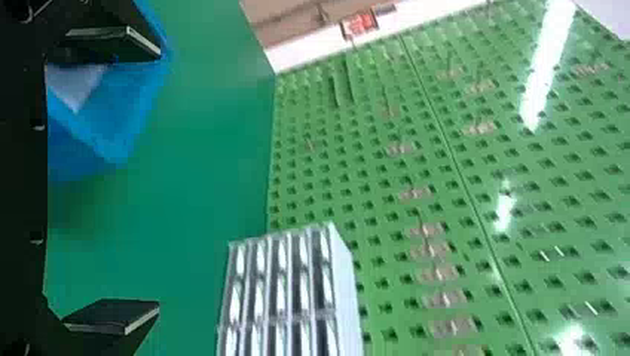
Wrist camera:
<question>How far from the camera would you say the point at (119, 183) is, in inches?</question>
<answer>It's 17.1 in away.</answer>
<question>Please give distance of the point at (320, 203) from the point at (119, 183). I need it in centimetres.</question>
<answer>Just about 48.9 cm.</answer>
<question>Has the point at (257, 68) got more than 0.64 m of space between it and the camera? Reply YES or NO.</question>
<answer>YES</answer>
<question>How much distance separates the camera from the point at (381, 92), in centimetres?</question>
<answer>It's roughly 101.6 cm from the lens.</answer>
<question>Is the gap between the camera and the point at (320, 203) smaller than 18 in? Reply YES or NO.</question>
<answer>NO</answer>
